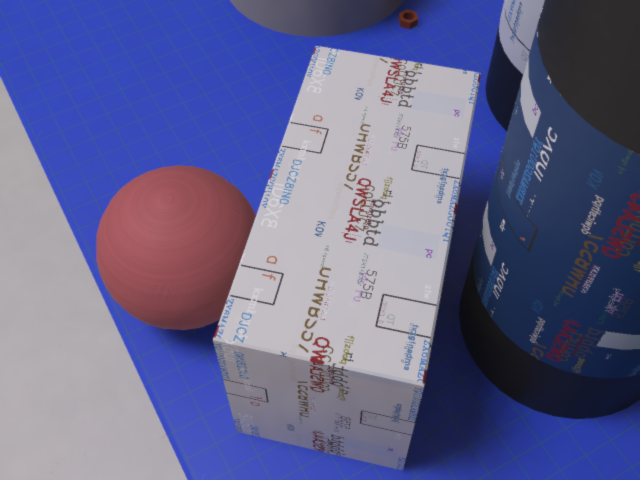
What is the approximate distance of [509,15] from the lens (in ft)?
1.202

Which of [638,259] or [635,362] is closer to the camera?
[638,259]

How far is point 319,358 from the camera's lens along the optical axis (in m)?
0.246

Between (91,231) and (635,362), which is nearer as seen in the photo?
(635,362)

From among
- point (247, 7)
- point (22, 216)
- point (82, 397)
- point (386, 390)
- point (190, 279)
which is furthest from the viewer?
point (22, 216)

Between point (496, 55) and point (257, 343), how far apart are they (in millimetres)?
216

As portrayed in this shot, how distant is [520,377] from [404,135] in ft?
0.339

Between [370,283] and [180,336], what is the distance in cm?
11.4

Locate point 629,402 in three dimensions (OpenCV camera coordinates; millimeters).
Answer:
(122, 64, 317)

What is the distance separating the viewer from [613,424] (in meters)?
0.319

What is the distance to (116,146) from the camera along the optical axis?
0.401 meters

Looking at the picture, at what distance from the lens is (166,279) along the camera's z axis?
29.6 cm

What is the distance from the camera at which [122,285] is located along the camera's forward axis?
303 mm

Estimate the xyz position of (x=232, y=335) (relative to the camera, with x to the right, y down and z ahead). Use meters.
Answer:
(-0.027, 0.030, 0.251)

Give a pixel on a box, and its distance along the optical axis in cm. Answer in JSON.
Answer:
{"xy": [349, 258], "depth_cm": 26.6}

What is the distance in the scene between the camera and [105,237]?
305 millimetres

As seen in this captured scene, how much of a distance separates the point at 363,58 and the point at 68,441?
3.116 ft

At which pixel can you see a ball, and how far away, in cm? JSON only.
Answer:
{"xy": [174, 245], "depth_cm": 29.4}

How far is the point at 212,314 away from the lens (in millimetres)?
312
